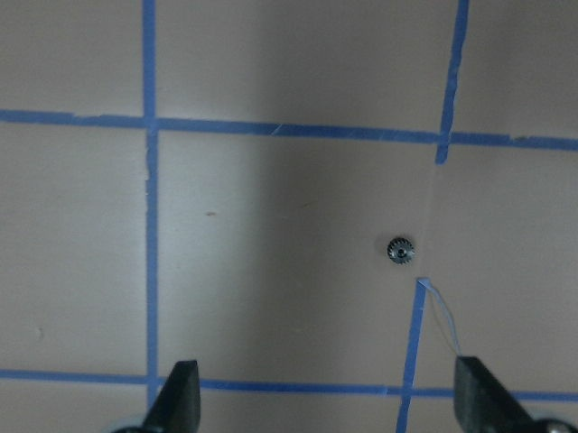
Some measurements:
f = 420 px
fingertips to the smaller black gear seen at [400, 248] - 22.1 cm.
